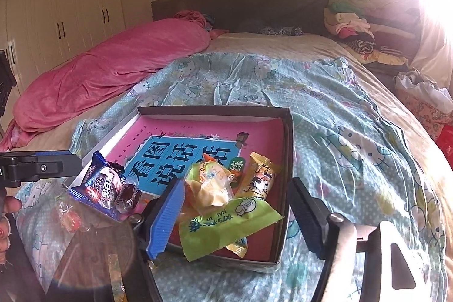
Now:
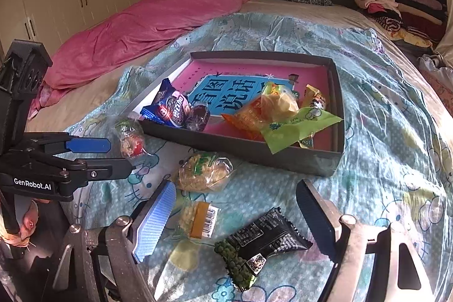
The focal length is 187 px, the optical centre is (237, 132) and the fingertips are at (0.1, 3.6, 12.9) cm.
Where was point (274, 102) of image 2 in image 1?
[195, 194]
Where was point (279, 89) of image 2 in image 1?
[206, 172]
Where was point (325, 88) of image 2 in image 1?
[278, 150]
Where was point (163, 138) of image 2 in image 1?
[98, 216]
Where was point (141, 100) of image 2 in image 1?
[79, 173]
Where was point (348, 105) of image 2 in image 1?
[306, 171]
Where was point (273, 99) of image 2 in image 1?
[195, 190]
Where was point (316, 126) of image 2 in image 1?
[242, 230]
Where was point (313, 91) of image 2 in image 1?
[258, 163]
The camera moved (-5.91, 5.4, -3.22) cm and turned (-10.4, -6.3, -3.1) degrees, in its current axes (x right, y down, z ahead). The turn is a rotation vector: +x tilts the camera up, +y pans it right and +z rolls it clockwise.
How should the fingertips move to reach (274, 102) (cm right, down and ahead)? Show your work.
Match in image 1: (195, 194)
Lens distortion: small
With the camera's turn undone = (195, 194) rotated by (10.4, 6.3, 3.1) degrees = (215, 156)
Disparity in x = 215 - 274 = -59 px
Pixels from centre = 215 - 237 = -22 px
Depth = (focal length * move right - pixels from centre * move ahead) / disparity = (187 * (-5.91) - (-22) * (-3.22)) / (-59) = (-1105.17 - 70.84) / (-59) = -1176.01 / (-59) = 19.9 cm
Right of the camera = (x - centre x) * depth / focal length = (274 - 237) * 19.9 / 187 = 3.9 cm
Down from the camera = (y - centre y) * depth / focal length = (102 - 132) * 19.9 / 187 = -3.2 cm
From the fingertips = (right, down, depth) - fingertips = (3.9, -3.2, 19.9) - (0.1, 3.6, 12.9) = (3.8, -6.8, 7.0) cm
Would closing now pinch that exact spot? no
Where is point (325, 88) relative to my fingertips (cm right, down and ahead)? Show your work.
Match in image 1: (278, 150)
Lens distortion: too large to triangulate
Estimated depth ≈ 26.4 cm
Right of the camera ≈ 13.8 cm
Down from the camera ≈ -6.9 cm
From the fingertips = (right, down, depth) - fingertips = (13.8, -6.9, 26.4) - (0.1, 3.6, 12.9) = (13.7, -10.5, 13.5) cm
Would closing now pinch that exact spot? no
